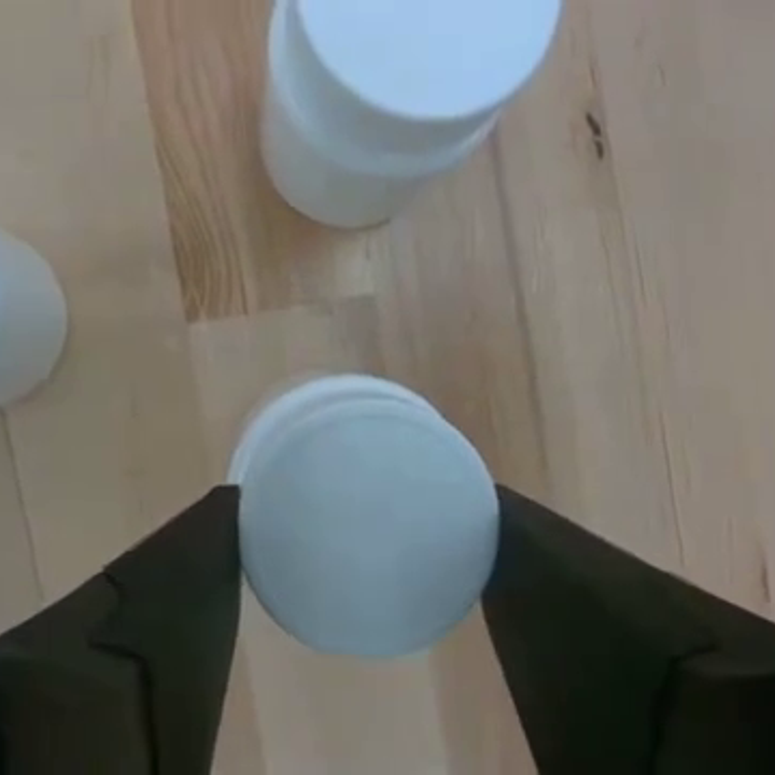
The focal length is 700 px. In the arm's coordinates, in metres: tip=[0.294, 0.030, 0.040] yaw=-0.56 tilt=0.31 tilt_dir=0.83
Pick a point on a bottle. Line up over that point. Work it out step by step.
Bottle: at (369, 513)
Going straight down, the gripper lands at: (358, 514)
Error right in the picture ~ 0.001 m
Error up in the picture ~ 0.003 m
Picture right, in the arm's axes = (cos(yaw), sin(yaw)) = (cos(-0.56), sin(-0.56)) = (0.847, -0.531)
Picture up, in the arm's axes = (-sin(yaw), cos(yaw)) = (0.531, 0.847)
Move = error right * picture right + error up * picture up = 0.001 * (0.847, -0.531) + 0.003 * (0.531, 0.847) = (0.002, 0.002) m
Target = tip + move = (0.294, 0.030) + (0.002, 0.002) = (0.296, 0.032) m
Distance to move = sqrt(0.002**2 + 0.002**2) = 0.003 m
Lined up before moving (within 0.02 m)? 0.003 < 0.02, so yes
